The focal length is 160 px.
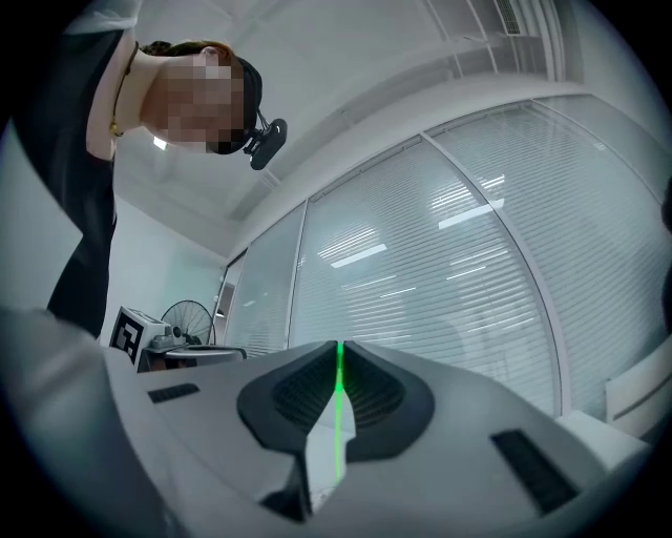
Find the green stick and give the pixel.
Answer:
(338, 411)

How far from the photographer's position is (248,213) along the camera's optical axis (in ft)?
9.03

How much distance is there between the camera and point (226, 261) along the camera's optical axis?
2308mm

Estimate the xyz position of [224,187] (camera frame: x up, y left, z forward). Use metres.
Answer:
(1.317, 1.930, 2.175)

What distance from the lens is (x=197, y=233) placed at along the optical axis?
210.6cm

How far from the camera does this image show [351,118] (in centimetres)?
156.4

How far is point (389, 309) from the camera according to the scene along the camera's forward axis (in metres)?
0.58

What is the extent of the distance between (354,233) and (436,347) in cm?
65.8

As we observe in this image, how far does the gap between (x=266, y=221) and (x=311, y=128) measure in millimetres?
1278

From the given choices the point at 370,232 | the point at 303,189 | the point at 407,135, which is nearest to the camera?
the point at 370,232

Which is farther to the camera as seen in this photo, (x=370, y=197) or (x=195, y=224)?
(x=195, y=224)

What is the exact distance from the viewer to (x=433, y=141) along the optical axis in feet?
2.52

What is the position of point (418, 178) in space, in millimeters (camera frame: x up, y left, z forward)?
(477, -436, 747)

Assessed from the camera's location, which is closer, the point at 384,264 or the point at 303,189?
the point at 384,264

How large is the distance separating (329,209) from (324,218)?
3.08 inches

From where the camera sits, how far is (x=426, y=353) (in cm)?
43.6

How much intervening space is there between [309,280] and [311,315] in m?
0.22

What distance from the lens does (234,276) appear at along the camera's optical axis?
225.0 cm
